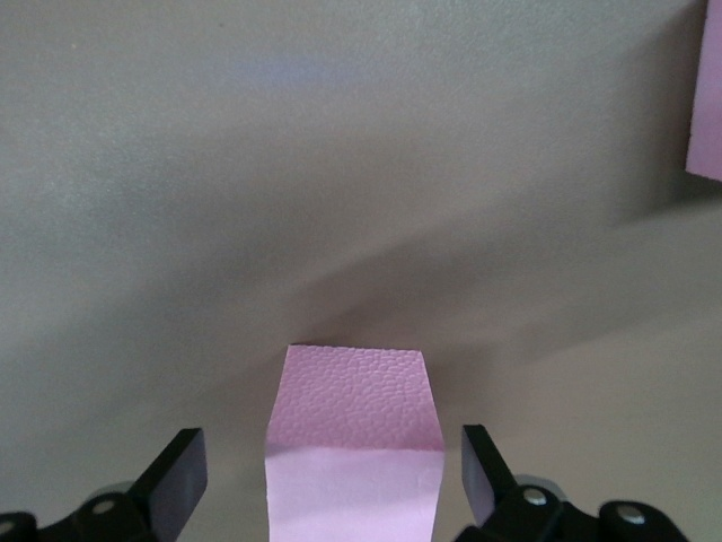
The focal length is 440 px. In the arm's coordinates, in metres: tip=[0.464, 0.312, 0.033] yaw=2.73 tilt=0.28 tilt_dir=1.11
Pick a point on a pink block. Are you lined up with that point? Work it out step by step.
Pink block: at (701, 158)
Spot straight below the gripper: (334, 431)
Gap right in the picture ≈ 0.136 m
Gap up in the picture ≈ 0.094 m
Picture right, in the arm's axes = (cos(yaw), sin(yaw)) = (cos(2.73), sin(2.73)) = (-0.916, 0.400)
Picture up, in the arm's axes = (-sin(yaw), cos(yaw)) = (-0.400, -0.916)
Move = gap right * picture right + gap up * picture up = 0.136 * (-0.916, 0.400) + 0.094 * (-0.400, -0.916) = (-0.162, -0.032) m
New position = tip + move = (0.464, 0.312) + (-0.162, -0.032) = (0.302, 0.280) m
Distance to move = sqrt((-0.162)^2 + (-0.032)^2) = 0.165 m
Lined up (within 0.02 m)? 0.165 >= 0.02, so no
